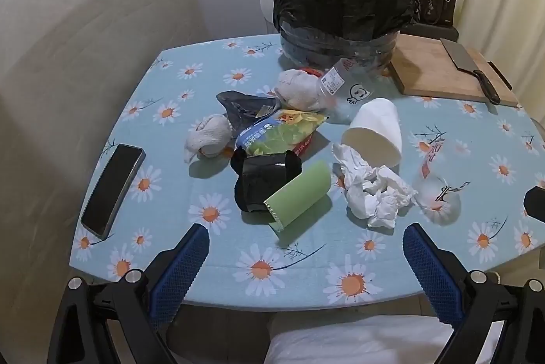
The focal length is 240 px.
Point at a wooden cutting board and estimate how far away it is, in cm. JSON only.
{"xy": [446, 72], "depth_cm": 45.5}
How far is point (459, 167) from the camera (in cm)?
33.0
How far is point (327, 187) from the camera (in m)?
0.272
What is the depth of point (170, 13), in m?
0.616
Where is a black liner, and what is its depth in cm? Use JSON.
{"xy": [341, 9], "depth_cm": 29.7}
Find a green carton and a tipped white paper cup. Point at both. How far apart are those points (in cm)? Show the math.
Green carton: pixel (302, 197), depth ≈ 24.9 cm
Tipped white paper cup: pixel (378, 131), depth ≈ 29.7 cm
Gap in the image plane ≈ 12.3 cm
Depth gap = 29.7 - 24.9 = 4.8 cm
Total distance = √(gap in the image plane² + depth gap²) = √(12.3² + 4.8²) = 13.2 cm
